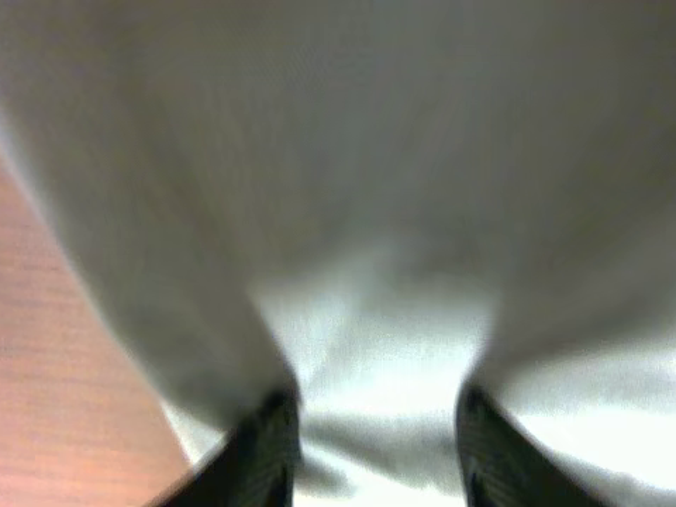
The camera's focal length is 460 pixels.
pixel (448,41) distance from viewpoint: 5.5cm
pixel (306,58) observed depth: 5.7cm
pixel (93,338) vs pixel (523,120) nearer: Pixel (523,120)
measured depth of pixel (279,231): 7.2cm
